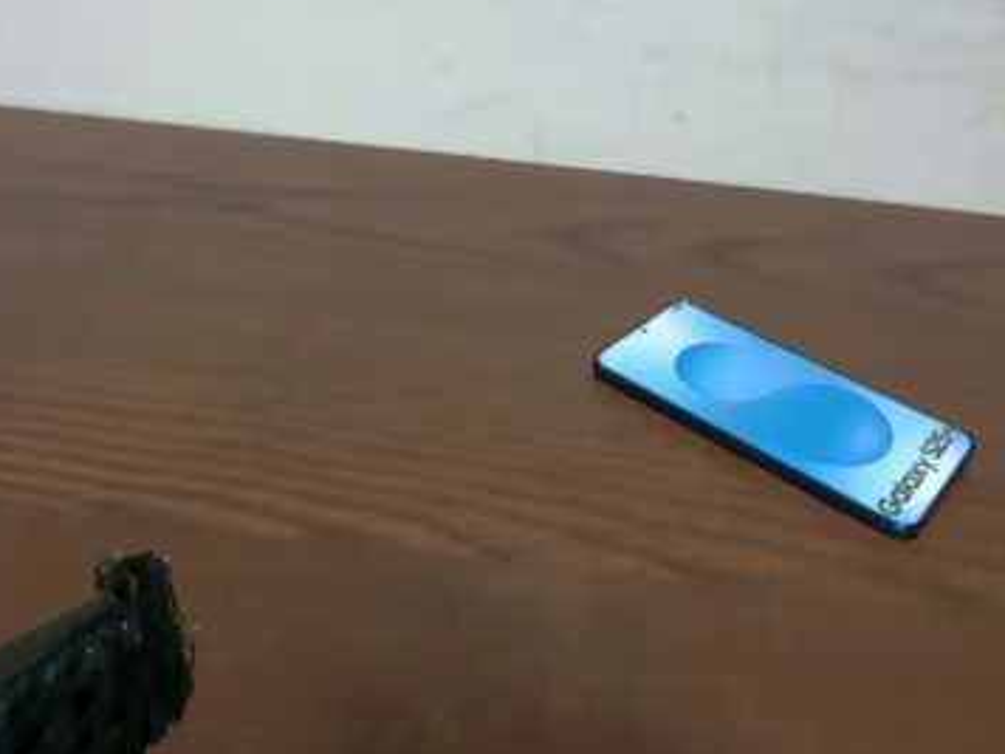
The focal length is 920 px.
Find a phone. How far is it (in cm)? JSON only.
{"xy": [862, 450], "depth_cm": 37.2}
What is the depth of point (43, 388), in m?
0.37
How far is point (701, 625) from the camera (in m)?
0.30
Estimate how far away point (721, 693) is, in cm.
28.0
